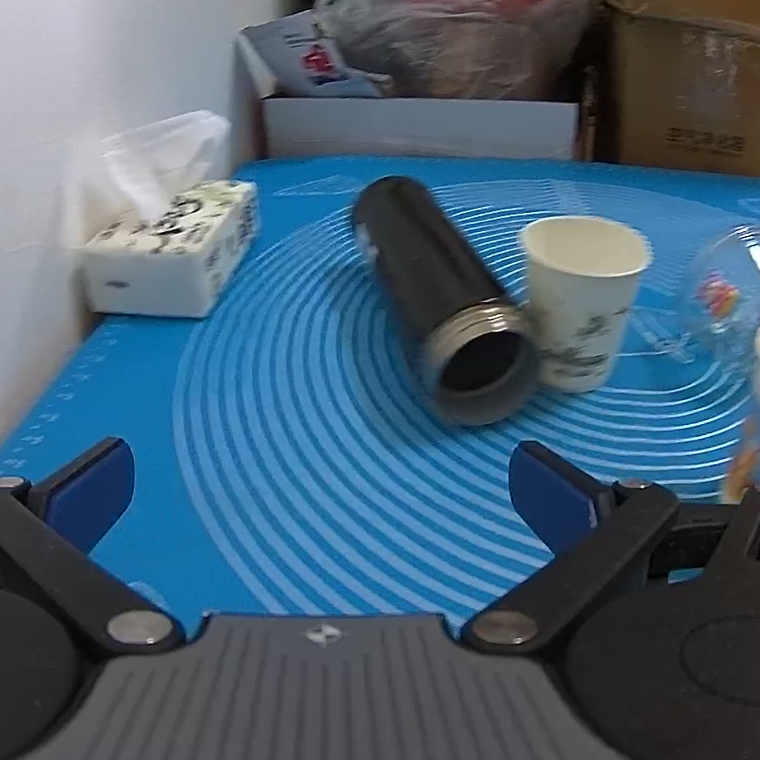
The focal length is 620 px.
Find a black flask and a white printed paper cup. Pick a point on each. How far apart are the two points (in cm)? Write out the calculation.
Black flask: at (439, 297), depth ≈ 30.3 cm
White printed paper cup: at (581, 301), depth ≈ 28.7 cm
Difference across the image ≈ 6.9 cm
Depth difference = 30.3 − 28.7 = 1.6 cm
Distance = √(difference across the image² + depth difference²) = √(6.9² + 1.6²) = 7.1 cm
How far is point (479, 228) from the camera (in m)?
0.52
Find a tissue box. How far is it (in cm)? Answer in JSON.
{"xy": [169, 254], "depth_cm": 39.2}
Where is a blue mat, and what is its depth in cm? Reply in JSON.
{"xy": [307, 421], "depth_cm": 32.0}
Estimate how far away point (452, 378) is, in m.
0.30
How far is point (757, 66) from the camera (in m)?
0.59
